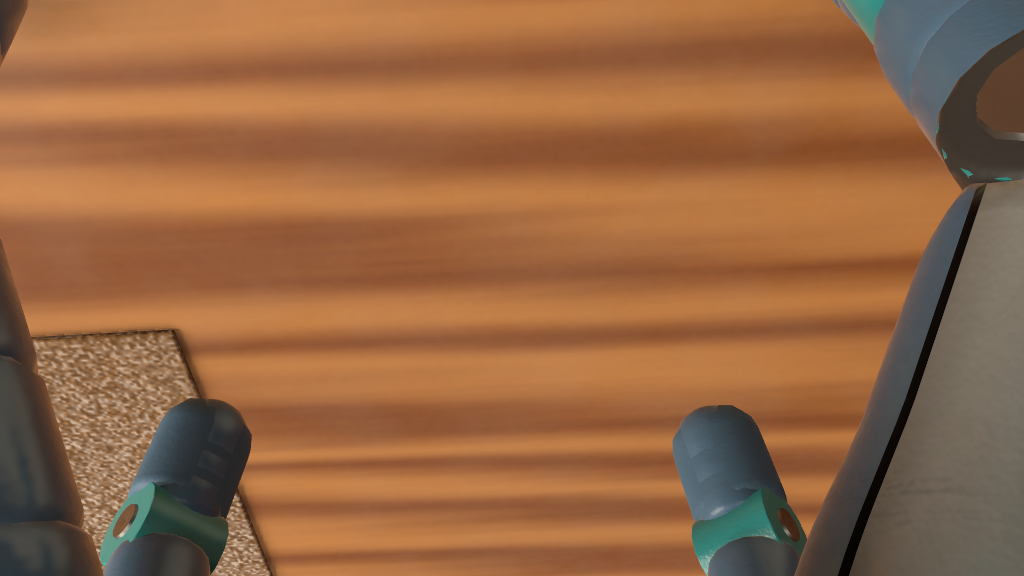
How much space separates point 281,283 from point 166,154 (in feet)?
0.214

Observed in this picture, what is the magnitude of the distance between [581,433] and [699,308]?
0.285 feet

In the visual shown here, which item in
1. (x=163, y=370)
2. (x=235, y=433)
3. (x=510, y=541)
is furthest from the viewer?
(x=510, y=541)

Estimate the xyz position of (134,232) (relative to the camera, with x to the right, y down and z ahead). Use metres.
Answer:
(-0.138, -0.020, 0.324)

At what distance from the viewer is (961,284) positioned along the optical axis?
54mm

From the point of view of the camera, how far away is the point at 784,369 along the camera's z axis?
1.251 feet

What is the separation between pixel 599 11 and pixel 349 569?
326mm

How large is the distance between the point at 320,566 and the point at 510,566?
100 mm

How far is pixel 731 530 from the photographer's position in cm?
13.8

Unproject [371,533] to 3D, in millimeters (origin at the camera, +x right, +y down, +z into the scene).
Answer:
(-71, 125, 450)

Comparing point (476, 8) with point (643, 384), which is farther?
point (643, 384)

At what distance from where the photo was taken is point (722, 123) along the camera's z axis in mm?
302

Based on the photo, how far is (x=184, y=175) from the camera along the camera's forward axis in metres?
0.309

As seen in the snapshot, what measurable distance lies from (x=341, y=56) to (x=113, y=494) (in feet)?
0.840

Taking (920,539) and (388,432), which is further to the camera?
(388,432)

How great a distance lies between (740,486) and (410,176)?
0.198 meters

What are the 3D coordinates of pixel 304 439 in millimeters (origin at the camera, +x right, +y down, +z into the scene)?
(-94, 69, 401)

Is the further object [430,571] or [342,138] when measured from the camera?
[430,571]

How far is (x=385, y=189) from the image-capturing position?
315 mm

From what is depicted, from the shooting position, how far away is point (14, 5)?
7.3cm

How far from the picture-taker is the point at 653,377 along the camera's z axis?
0.382 meters

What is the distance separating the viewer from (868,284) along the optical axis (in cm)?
35.1

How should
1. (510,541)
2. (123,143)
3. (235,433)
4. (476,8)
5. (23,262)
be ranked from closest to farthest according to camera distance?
(235,433) < (476,8) < (123,143) < (23,262) < (510,541)
